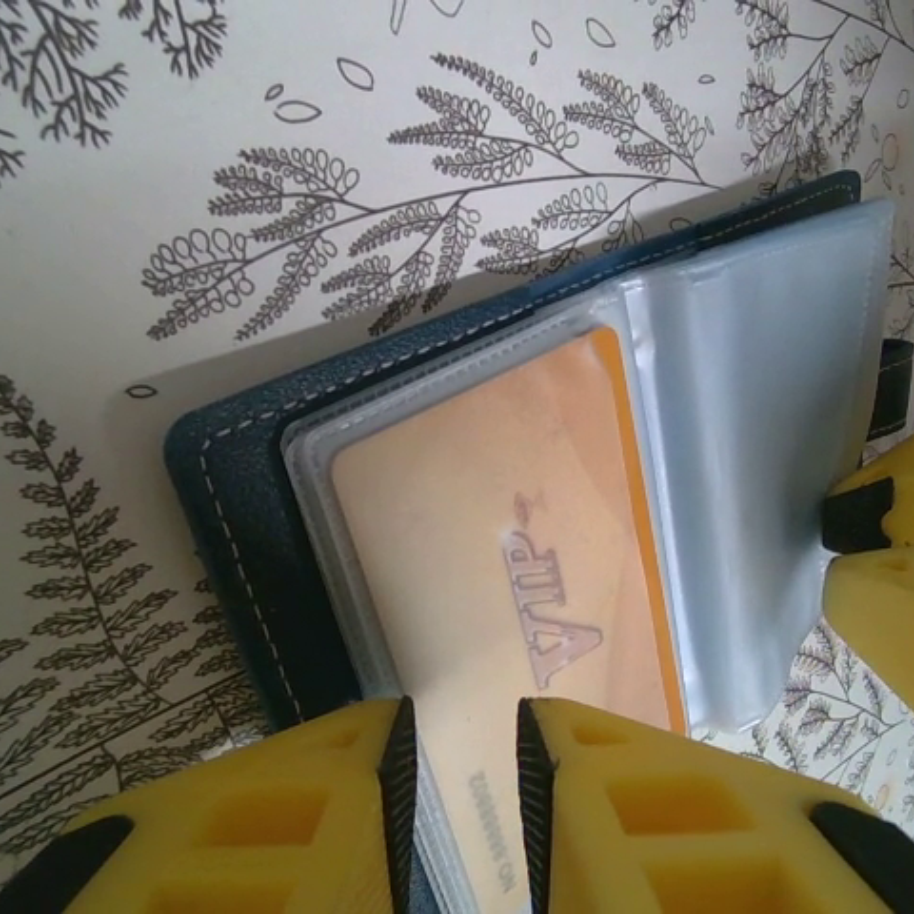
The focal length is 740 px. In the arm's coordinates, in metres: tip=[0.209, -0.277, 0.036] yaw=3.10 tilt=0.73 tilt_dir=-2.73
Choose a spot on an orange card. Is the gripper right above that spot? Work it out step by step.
Orange card: pixel (490, 516)
Going straight down, the gripper lands at: (414, 693)
Gap right in the image ≈ 0.013 m
Gap up in the image ≈ 0.023 m
Image right, in the arm's axes = (cos(yaw), sin(yaw)) = (cos(3.10), sin(3.10)) = (-0.999, 0.042)
Image up, in the arm's axes = (-sin(yaw), cos(yaw)) = (-0.042, -0.999)
Move = gap right · image right + gap up · image up = 0.013 · (-0.999, 0.042) + 0.023 · (-0.042, -0.999) = (-0.014, -0.022) m
Goal = tip + move = (0.209, -0.277) + (-0.014, -0.022) = (0.195, -0.299) m
Distance to move = √((-0.014)² + (-0.022)²) = 0.026 m
Lined up (within 0.02 m)? 0.026 ≥ 0.02, so no
